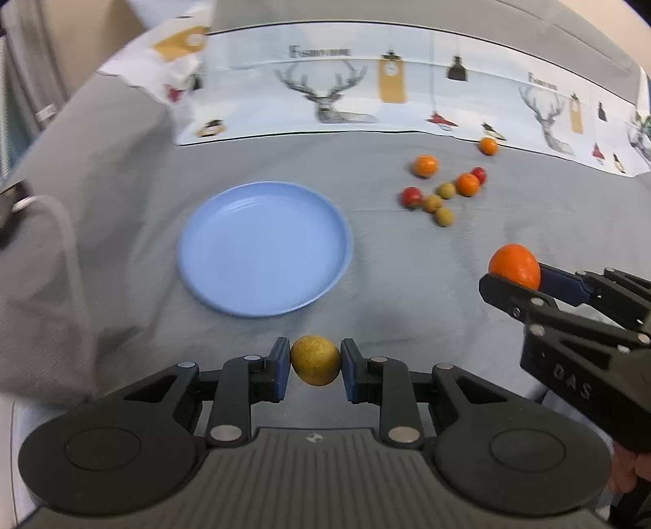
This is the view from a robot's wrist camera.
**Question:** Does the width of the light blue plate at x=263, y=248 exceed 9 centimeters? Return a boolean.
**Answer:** True

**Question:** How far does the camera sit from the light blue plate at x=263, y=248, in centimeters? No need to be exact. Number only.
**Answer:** 35

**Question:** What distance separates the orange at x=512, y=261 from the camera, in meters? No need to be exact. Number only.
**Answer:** 0.17

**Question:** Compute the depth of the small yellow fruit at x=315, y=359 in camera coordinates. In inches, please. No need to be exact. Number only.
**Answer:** 5

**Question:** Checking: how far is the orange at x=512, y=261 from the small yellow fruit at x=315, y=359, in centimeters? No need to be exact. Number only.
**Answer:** 14

